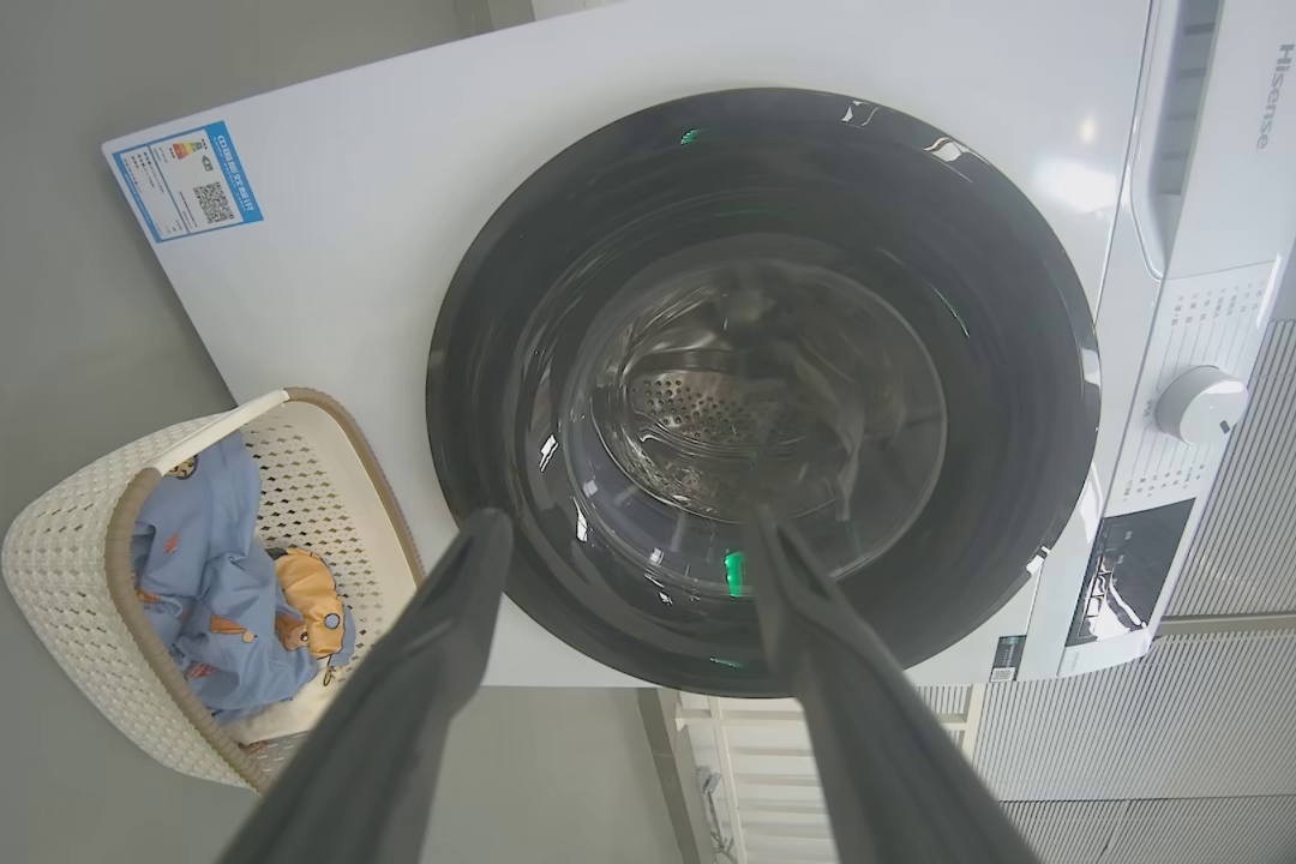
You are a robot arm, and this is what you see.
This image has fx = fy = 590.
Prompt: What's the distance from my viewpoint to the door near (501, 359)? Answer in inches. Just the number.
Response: 15.8

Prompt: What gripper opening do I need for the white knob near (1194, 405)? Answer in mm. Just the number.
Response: 55

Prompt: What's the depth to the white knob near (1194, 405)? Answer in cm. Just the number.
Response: 40.3

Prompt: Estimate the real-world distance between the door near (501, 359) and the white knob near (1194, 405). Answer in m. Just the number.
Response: 0.482

